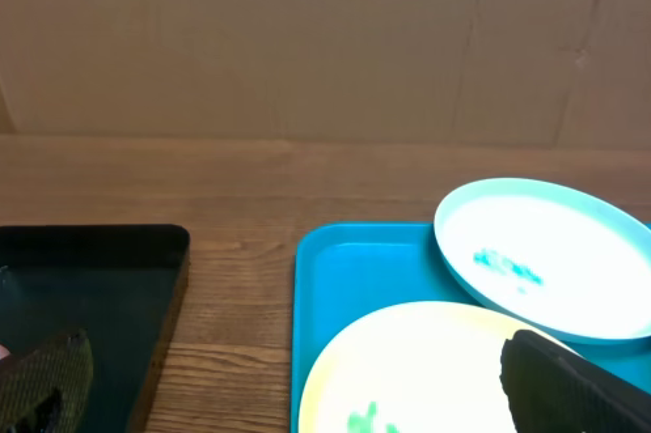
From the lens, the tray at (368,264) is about 0.368 metres away.
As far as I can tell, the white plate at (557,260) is 0.357 metres from the camera.
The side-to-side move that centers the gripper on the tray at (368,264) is 0.061 metres to the right.
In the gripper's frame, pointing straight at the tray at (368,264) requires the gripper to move down.
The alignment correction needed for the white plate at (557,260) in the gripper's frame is 0.219 metres to the right and 0.132 metres down.
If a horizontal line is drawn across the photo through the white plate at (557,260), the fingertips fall below it.
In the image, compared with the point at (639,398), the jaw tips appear higher.
